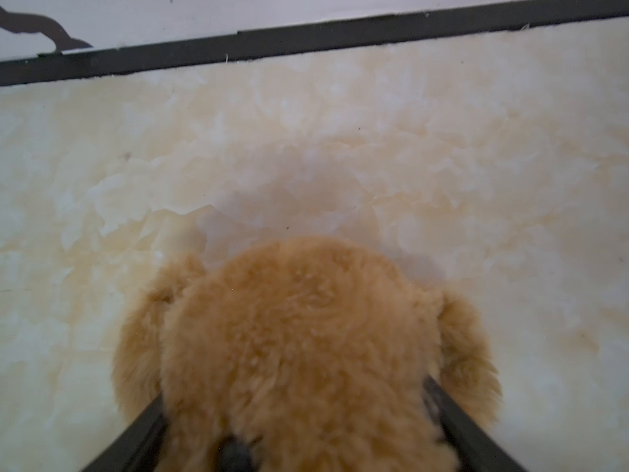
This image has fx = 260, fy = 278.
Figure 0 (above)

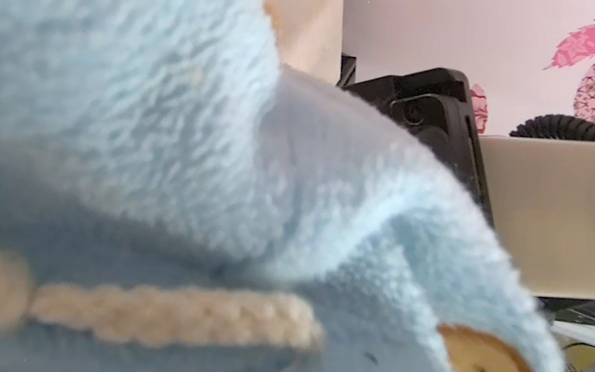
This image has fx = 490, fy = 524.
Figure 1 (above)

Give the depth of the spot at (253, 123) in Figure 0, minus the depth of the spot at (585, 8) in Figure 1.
-473 millimeters
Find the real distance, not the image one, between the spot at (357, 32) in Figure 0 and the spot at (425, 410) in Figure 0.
203 millimeters
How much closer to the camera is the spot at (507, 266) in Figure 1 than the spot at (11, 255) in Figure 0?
41 millimeters
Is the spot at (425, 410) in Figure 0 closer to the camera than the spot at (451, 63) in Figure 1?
Yep
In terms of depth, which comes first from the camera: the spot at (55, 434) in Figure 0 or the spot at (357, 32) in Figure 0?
The spot at (55, 434) in Figure 0
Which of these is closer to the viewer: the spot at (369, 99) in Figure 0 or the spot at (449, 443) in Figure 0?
The spot at (449, 443) in Figure 0
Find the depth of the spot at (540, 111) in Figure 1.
708 millimeters
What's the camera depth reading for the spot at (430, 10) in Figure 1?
679 millimeters
